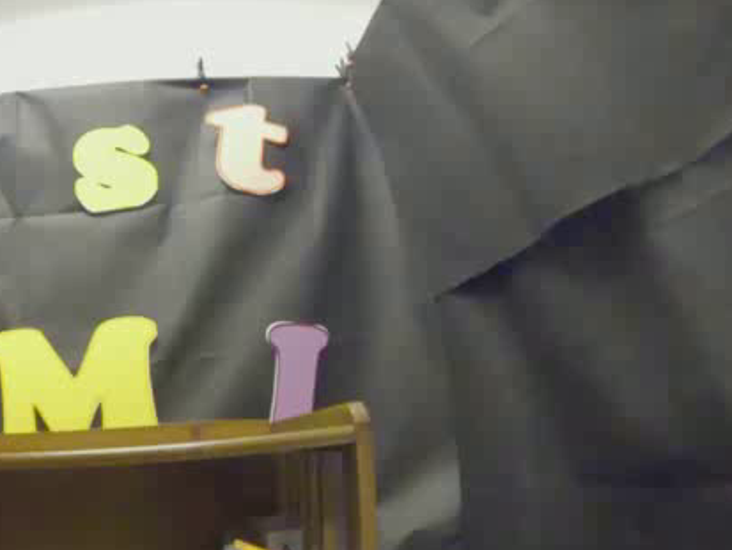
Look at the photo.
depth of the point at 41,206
Roughly 1.31 m

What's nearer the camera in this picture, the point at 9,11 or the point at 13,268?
The point at 13,268

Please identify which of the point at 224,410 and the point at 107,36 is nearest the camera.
The point at 224,410

